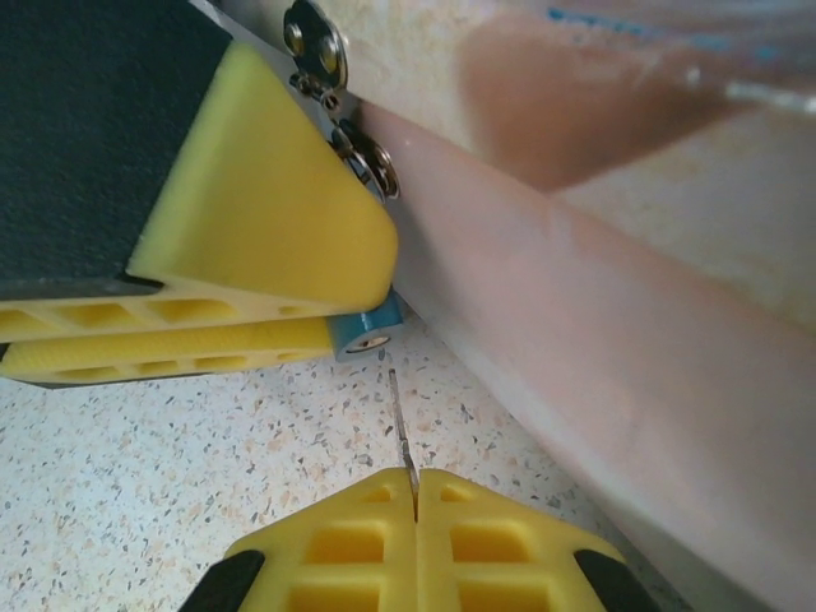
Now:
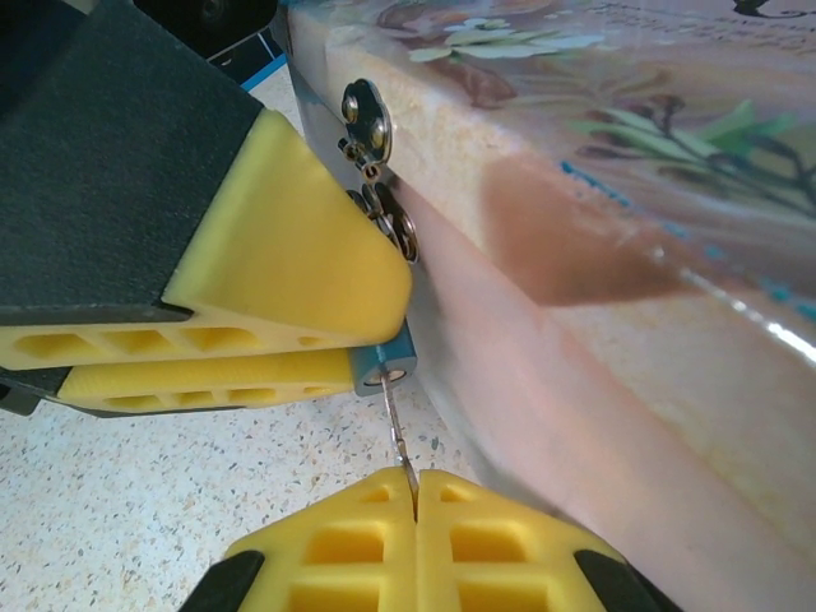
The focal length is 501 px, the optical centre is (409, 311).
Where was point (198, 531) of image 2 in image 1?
[136, 468]
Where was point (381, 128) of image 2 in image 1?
moved
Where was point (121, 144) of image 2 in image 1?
moved
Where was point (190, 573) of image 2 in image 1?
[130, 510]
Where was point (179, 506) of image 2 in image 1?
[114, 447]
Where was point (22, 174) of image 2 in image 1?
out of view
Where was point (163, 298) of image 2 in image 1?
moved
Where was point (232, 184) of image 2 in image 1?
moved
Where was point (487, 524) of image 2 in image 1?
moved
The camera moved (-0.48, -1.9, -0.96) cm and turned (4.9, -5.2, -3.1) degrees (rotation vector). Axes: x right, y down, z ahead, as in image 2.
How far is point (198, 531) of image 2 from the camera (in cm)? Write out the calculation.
Match in image 1: (136, 468)
Lens distortion: small
Corrected for the turn = (136, 468) rotated by (-4.9, 5.2, 3.1) degrees = (177, 494)
Disparity in y = 494 - 531 = -37 px
Pixels from centre = 494 - 311 = 183 px
Depth = (focal length * move down - pixels from centre * move ahead) / disparity = (501 * (-1.9) - 183 * (-0.96)) / (-37) = (-951.9 - (-175.68)) / (-37) = -776.22 / (-37) = 21.0 cm
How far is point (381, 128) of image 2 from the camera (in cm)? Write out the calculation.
Match in image 1: it moved, so can't triangulate
Depth by eye: about 7.8 cm
